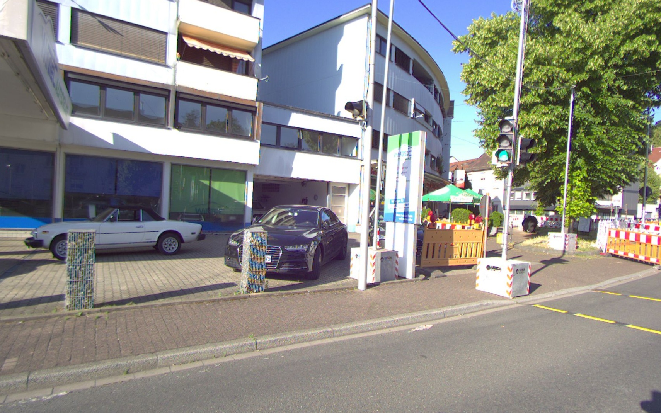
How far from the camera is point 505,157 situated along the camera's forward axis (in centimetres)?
730

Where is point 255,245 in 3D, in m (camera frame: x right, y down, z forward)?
(-1.19, 0.60, 6.03)

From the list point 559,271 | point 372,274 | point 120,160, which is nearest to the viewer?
point 372,274

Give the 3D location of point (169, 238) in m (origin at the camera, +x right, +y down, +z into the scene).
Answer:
(-4.32, 0.82, 10.13)

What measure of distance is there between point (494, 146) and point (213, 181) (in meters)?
12.8

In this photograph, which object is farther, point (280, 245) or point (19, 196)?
point (19, 196)

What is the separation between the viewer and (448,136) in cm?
4145

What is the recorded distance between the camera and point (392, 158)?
8549 millimetres

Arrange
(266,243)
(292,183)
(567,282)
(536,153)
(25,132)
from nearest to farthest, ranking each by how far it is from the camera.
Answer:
(266,243), (567,282), (25,132), (536,153), (292,183)

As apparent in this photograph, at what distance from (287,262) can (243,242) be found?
126 cm

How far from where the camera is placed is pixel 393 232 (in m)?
8.53

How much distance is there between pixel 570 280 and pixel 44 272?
11.1m

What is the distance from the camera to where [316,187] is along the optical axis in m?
23.3

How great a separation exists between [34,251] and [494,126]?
1145cm

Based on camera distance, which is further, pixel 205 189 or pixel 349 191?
pixel 349 191

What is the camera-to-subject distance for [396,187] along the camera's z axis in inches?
331

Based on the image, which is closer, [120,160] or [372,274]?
[372,274]

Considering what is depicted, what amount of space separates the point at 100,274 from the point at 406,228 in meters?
6.04

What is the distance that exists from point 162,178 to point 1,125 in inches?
210

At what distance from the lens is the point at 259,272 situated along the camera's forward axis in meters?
7.64

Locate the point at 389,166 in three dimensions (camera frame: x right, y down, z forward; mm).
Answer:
(1336, -868, 8633)

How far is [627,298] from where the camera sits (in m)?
7.36

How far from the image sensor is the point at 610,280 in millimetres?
9459
